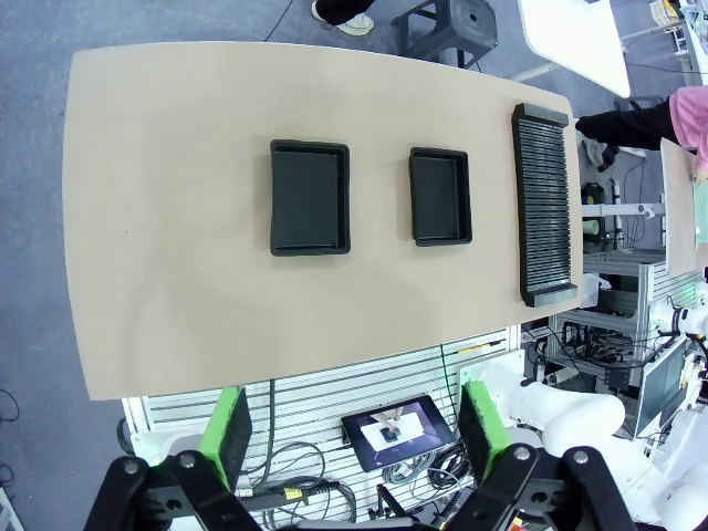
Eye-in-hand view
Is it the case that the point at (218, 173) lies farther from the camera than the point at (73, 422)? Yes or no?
No

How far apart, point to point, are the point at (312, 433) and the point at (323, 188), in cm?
55.2

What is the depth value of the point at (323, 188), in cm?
68.6

